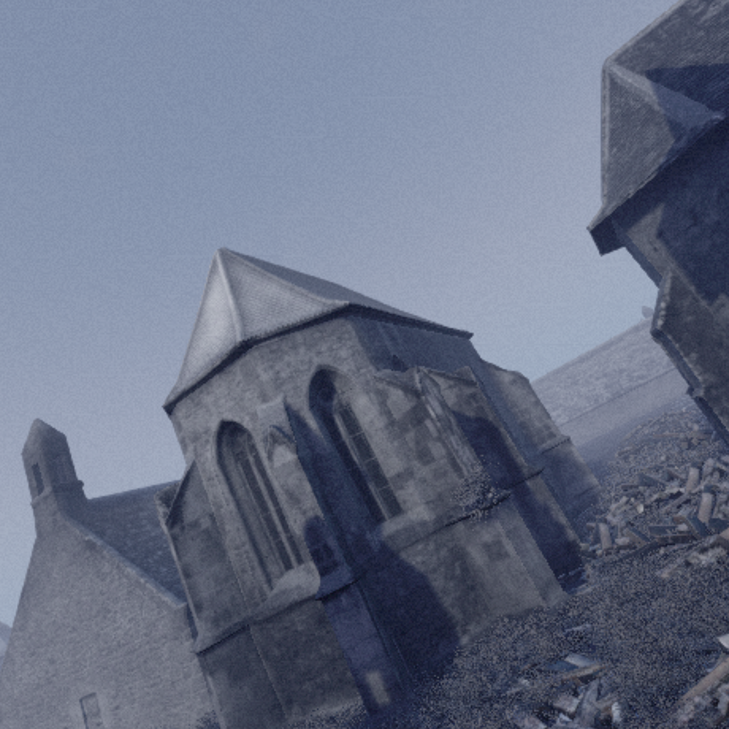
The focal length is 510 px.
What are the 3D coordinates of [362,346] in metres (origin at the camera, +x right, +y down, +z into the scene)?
(-0.11, -0.47, 12.36)

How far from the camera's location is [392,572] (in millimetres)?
10275

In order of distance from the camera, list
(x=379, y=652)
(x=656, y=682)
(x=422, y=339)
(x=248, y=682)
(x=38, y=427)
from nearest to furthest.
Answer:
(x=656, y=682)
(x=379, y=652)
(x=248, y=682)
(x=422, y=339)
(x=38, y=427)

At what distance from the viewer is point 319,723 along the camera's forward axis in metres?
8.86

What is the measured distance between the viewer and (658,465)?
19082 mm

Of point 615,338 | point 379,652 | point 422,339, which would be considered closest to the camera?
point 379,652

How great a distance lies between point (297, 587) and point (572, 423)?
5665cm

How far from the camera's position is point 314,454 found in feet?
35.6

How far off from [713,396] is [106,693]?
21.3 meters

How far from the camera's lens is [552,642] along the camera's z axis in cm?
812

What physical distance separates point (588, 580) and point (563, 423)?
54.0 m

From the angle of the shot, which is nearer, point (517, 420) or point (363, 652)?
point (363, 652)

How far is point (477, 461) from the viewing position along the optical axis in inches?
426

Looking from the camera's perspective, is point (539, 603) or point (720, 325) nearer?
point (539, 603)

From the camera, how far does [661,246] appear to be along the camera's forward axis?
13.8m

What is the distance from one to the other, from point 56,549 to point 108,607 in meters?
3.99

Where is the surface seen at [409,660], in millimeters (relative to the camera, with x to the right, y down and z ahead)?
(767, 5390, 9862)

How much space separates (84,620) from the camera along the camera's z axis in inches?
745

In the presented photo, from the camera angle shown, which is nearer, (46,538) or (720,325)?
(720,325)

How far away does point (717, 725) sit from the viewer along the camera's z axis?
16.9 feet

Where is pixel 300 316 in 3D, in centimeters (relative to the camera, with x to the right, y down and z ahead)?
(-161, -121, 1225)

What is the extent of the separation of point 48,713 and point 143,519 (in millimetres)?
7693

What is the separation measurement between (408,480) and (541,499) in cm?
375
